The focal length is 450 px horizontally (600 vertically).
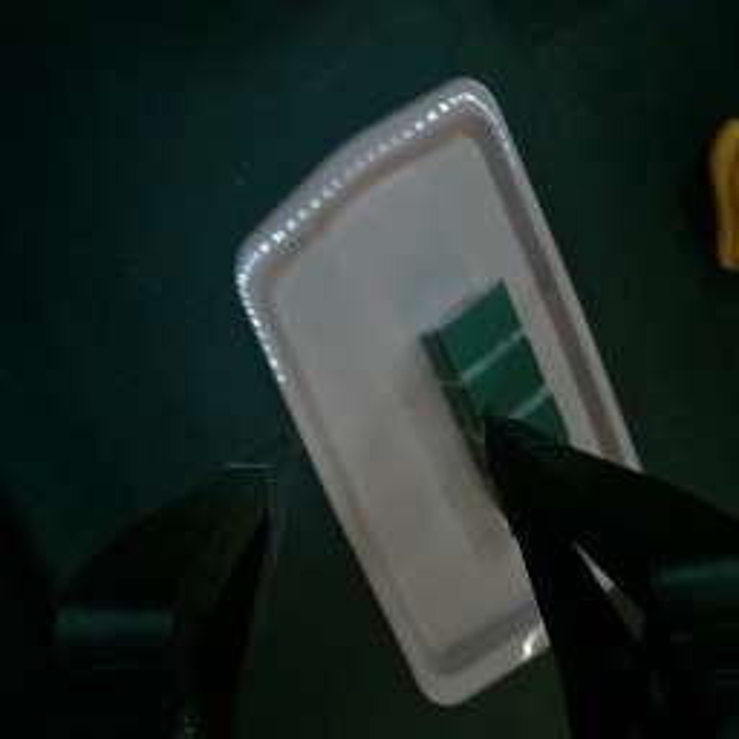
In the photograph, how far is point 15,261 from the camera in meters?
0.230

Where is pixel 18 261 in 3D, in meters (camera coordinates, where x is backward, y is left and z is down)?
(-0.230, 0.181, -0.043)

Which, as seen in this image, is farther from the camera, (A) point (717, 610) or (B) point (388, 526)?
(B) point (388, 526)

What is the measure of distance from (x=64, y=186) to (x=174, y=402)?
10.0 centimetres

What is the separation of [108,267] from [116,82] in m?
0.070

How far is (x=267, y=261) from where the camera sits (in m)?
0.234

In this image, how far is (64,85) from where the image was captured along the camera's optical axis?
227 millimetres

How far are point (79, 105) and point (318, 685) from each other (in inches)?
10.36

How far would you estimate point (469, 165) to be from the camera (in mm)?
234

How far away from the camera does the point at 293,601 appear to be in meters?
0.248

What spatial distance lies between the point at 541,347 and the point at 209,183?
188 mm

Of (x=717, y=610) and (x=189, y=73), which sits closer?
(x=717, y=610)

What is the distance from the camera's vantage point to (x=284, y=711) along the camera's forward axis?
251mm

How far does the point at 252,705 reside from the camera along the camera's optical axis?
250 mm

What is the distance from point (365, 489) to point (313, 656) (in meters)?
0.077

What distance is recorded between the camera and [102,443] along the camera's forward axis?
0.778 ft

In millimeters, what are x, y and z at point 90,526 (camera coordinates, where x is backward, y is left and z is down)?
(-239, 149, 62)

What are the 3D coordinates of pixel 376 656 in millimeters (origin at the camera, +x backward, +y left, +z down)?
(-252, -3, 119)

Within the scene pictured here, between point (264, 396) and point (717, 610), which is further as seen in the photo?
point (264, 396)

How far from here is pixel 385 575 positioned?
0.249m

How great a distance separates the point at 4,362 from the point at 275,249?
0.148 metres
